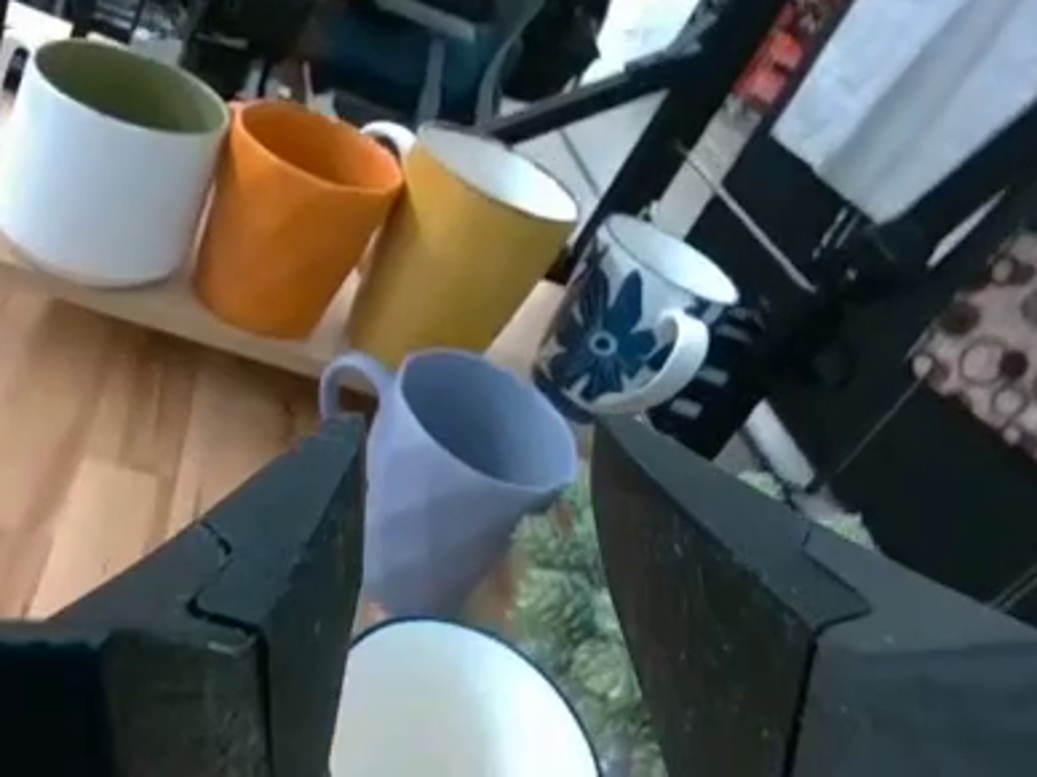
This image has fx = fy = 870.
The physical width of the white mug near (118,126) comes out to 0.09 m.
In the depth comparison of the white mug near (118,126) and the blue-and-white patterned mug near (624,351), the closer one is the white mug.
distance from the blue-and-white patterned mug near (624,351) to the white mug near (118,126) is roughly 0.28 m
